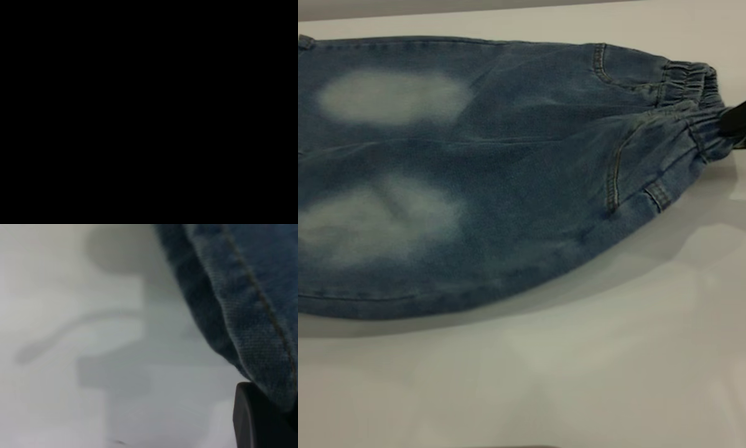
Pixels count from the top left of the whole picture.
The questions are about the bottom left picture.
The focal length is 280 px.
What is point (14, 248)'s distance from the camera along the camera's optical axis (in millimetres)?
159

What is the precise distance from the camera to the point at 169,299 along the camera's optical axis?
0.167 m

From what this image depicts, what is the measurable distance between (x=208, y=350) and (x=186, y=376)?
21 mm

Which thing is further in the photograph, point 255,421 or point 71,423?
point 71,423

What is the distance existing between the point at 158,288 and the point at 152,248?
0.073 feet

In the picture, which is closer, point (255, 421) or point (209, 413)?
point (255, 421)

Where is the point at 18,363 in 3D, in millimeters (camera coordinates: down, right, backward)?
(15, -79, -171)

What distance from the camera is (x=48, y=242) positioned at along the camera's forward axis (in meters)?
0.159

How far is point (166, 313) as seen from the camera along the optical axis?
168mm

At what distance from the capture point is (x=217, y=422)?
18.7 centimetres

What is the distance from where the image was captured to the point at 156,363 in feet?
0.577

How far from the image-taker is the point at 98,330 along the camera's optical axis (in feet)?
0.550

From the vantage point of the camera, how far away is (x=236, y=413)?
4.99 inches

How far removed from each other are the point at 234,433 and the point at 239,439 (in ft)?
0.253

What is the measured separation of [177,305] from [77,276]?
59 mm

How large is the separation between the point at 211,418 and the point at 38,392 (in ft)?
0.363

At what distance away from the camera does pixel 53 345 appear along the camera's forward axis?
169mm

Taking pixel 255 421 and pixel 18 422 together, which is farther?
pixel 18 422

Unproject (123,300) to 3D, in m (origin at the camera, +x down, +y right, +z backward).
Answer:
(-0.023, -0.017, -0.164)

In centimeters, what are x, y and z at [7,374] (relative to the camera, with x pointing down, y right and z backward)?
(2.1, -8.6, -17.3)

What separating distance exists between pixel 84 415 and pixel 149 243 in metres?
0.112
